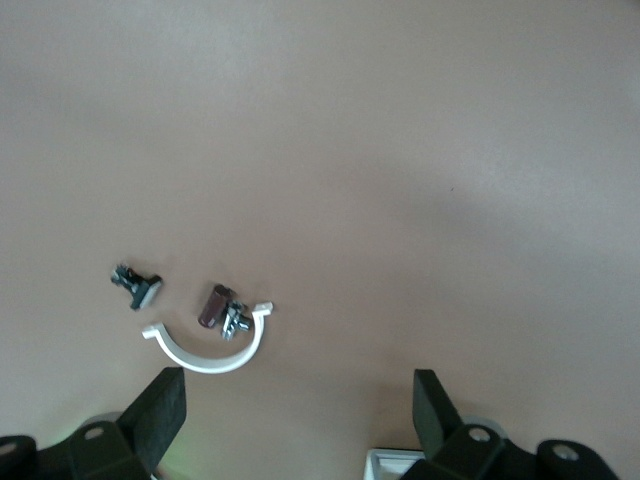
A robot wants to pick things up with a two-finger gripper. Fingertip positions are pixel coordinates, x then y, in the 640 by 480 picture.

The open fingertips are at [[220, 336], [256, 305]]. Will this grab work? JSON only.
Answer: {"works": false, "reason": "slips"}

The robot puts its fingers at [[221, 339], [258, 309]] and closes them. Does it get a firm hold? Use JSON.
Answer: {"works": false, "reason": "blocked"}

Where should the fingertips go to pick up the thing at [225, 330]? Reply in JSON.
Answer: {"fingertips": [[204, 295], [247, 333]]}

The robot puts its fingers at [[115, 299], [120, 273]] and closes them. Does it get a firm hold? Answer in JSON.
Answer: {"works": false, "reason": "finger_hits_object"}

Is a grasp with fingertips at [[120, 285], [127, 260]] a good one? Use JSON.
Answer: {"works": true}

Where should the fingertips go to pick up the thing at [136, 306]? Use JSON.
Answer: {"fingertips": [[108, 279], [166, 286]]}

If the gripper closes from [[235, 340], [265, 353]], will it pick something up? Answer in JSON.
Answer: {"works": true}

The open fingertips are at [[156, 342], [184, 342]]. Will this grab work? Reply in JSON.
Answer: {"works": true}

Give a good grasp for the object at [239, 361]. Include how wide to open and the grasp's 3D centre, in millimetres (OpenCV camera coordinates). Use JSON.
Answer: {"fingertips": [[188, 370], [202, 348]], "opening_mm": 50, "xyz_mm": [-201, 182, 610]}

